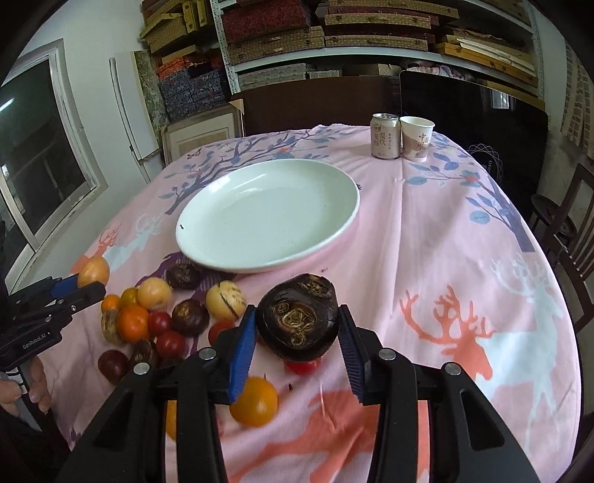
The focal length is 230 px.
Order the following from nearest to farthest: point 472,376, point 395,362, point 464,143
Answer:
point 395,362 < point 472,376 < point 464,143

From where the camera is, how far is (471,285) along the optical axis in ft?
0.626

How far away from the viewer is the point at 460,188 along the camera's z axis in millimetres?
298

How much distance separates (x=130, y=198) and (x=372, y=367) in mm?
1626

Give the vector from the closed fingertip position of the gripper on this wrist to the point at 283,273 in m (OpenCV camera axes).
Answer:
(-0.018, -0.014, 0.120)

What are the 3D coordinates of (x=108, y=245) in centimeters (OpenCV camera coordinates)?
(-40.6, -1.8, 36.3)

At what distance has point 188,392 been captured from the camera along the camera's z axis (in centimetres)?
5.2

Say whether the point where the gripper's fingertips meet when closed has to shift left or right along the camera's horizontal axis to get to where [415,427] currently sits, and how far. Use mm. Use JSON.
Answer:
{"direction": "right", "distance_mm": 28}

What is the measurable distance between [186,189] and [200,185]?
3.9cm

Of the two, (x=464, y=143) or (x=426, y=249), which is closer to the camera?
(x=426, y=249)

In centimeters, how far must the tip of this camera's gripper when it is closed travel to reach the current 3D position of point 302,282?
2.3

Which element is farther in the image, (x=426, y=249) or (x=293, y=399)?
(x=426, y=249)

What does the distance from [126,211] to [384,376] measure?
24.61 inches

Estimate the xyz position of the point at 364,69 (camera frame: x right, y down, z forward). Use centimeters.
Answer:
(35.8, -99.7, 90.3)

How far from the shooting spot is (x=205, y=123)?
116.1 cm

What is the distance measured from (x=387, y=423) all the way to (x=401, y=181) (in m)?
0.382

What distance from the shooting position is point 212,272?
265 millimetres

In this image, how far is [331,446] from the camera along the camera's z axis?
0.389ft

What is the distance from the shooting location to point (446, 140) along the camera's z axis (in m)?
0.463

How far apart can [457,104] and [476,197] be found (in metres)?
0.935

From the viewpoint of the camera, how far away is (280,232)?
29.3cm

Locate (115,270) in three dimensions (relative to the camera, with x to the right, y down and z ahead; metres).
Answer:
(-0.320, 0.030, 0.303)

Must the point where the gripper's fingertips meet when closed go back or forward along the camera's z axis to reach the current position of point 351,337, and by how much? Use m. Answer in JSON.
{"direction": "back", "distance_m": 0.041}

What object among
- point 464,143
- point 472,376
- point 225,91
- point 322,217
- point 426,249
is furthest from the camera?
point 225,91

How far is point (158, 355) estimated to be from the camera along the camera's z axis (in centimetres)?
17.7

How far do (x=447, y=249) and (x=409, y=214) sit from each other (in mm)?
83

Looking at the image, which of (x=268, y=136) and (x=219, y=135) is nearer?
(x=268, y=136)
